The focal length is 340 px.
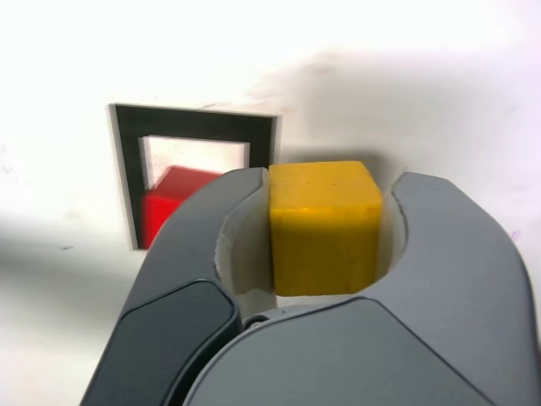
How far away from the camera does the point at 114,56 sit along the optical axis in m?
0.181

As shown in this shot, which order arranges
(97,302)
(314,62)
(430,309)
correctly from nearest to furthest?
(430,309)
(314,62)
(97,302)

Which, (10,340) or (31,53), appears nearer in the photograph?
(31,53)

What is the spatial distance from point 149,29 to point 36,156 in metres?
0.113

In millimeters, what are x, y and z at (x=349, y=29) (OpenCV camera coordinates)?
(39, -87, 169)

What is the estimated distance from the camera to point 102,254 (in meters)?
0.252

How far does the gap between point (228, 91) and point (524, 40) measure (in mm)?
152

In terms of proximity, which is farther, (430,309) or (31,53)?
(31,53)

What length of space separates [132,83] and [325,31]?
10.8 cm

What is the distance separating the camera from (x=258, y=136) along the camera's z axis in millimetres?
200

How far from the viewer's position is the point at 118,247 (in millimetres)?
248

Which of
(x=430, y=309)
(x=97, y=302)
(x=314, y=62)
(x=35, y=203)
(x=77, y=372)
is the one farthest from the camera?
(x=77, y=372)

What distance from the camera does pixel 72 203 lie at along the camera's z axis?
0.230m

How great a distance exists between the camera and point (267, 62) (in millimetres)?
179

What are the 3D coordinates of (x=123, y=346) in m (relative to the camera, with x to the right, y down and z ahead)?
(-0.028, 0.027, 0.064)

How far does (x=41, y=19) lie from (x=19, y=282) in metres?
0.205

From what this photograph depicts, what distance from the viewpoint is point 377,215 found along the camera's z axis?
0.364ft

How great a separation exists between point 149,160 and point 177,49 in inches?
2.73

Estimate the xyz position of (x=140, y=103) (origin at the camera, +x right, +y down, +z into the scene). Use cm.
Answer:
(-7.4, -5.7, 19.3)

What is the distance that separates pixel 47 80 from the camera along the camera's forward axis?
190 millimetres

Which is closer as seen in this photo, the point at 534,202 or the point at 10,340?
the point at 534,202

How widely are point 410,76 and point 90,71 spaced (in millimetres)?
174

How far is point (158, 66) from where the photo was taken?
183 mm
